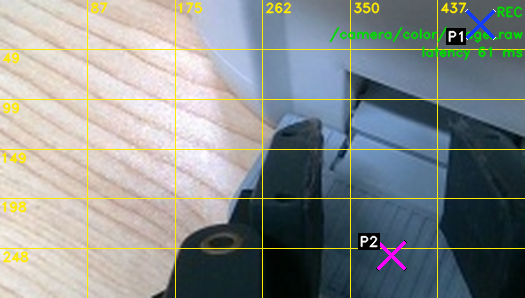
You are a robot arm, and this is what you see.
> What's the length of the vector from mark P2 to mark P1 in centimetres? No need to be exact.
Approx. 5 centimeters.
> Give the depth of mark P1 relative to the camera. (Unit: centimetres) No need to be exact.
Approx. 7 centimeters.
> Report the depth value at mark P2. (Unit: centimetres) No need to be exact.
Approx. 9 centimeters.
